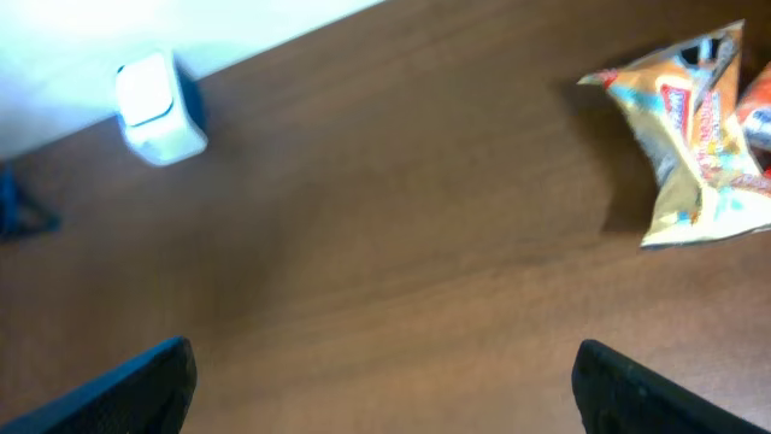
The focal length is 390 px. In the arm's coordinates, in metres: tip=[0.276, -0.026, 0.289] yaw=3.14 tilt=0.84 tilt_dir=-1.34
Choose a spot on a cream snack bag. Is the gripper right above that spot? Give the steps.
Cream snack bag: pixel (672, 91)
Spot straight below the gripper: (461, 370)
Offset right in the picture ≈ 0.199 m
Offset up in the picture ≈ 0.222 m
Picture right, in the arm's axes = (cos(yaw), sin(yaw)) = (cos(3.14), sin(3.14)) = (-1.000, 0.002)
Picture up, in the arm's axes = (-sin(yaw), cos(yaw)) = (-0.002, -1.000)
Move = offset right × picture right + offset up × picture up = 0.199 × (-1.000, 0.002) + 0.222 × (-0.002, -1.000) = (-0.199, -0.222) m
Goal = tip + move = (0.276, -0.026) + (-0.199, -0.222) = (0.077, -0.248) m
Distance to move = √((-0.199)² + (-0.222)²) = 0.298 m
Lined up (within 0.02 m)? 0.298 ≥ 0.02, so no
